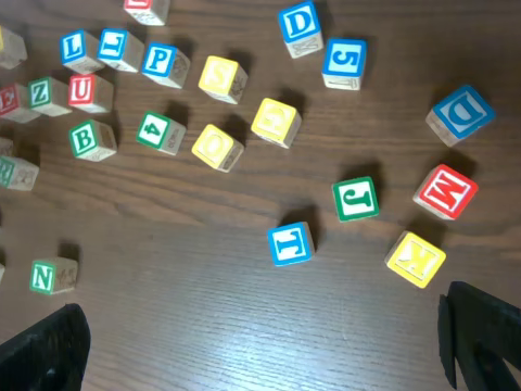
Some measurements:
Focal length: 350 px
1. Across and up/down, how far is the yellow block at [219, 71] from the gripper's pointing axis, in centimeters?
The sideways and vertical offset from the gripper's axis to the yellow block at [219, 71] is 3.2 cm to the left and 4.1 cm up.
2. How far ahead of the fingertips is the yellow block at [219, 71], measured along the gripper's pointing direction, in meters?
About 0.252 m along the axis.
